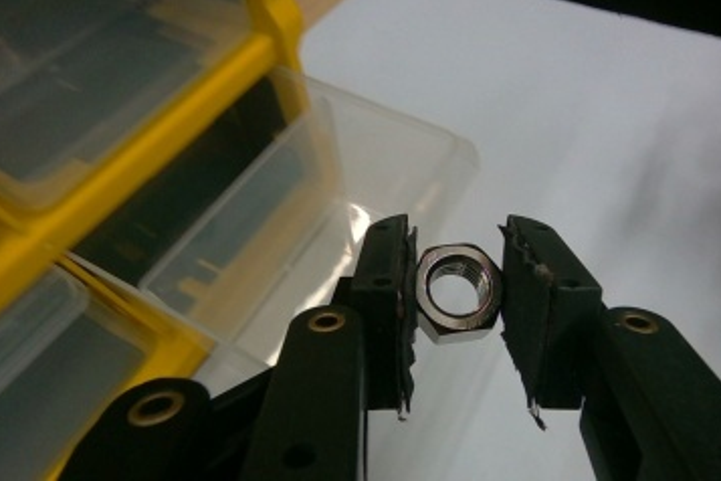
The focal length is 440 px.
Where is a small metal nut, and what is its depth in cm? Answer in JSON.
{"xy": [459, 259], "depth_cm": 8.9}
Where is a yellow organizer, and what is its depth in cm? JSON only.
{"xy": [39, 221], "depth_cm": 14.0}
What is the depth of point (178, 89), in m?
0.170
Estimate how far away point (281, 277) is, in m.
0.259
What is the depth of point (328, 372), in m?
0.060
